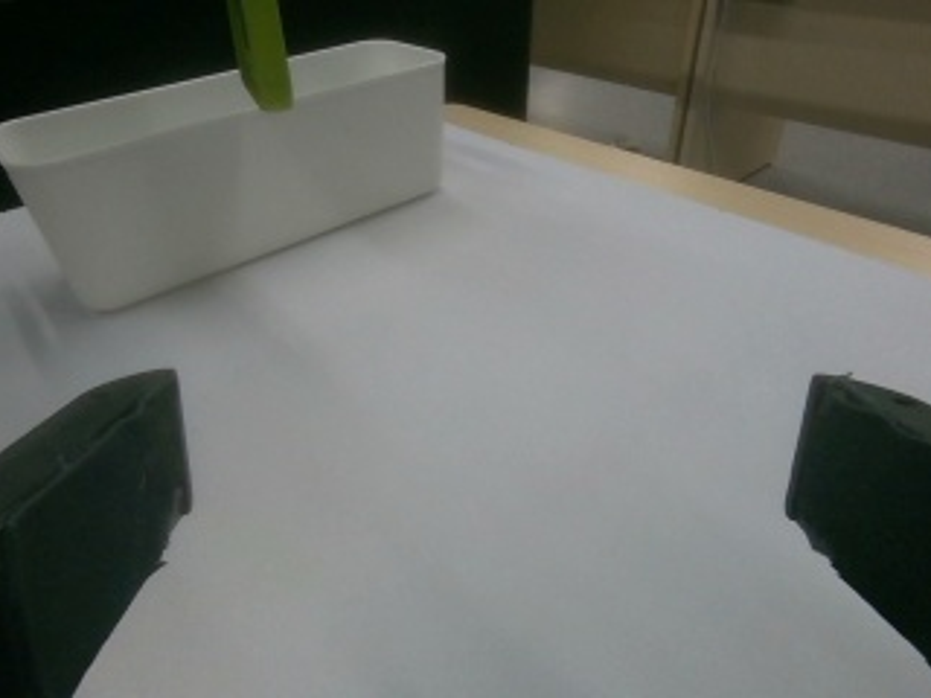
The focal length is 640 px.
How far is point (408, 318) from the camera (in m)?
0.35
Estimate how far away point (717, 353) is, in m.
0.31
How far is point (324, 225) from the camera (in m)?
0.42
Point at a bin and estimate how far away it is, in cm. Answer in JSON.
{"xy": [234, 161], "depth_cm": 36.3}
